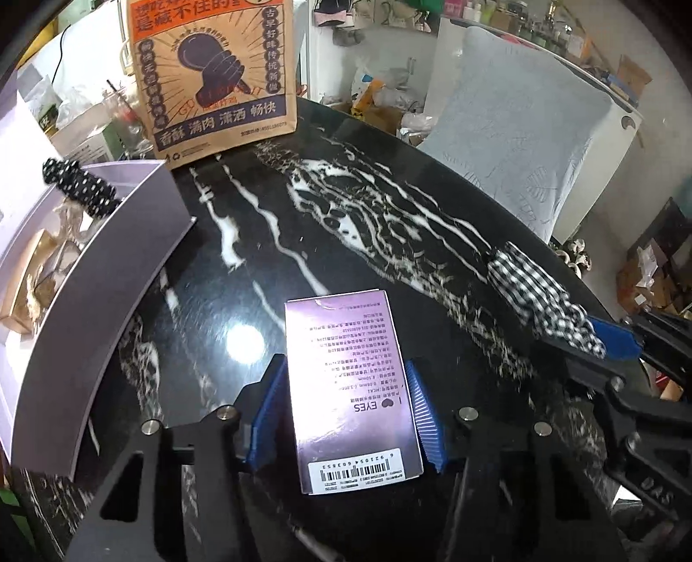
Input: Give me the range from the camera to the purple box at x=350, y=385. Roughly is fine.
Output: 0.10m
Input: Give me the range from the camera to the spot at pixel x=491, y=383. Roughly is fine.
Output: 0.12m
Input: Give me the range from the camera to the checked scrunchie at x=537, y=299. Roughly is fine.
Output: 0.10m
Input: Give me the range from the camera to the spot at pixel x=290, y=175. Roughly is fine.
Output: 0.21m
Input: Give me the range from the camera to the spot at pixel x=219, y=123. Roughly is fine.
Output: 0.21m
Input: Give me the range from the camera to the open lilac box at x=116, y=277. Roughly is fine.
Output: 0.12m
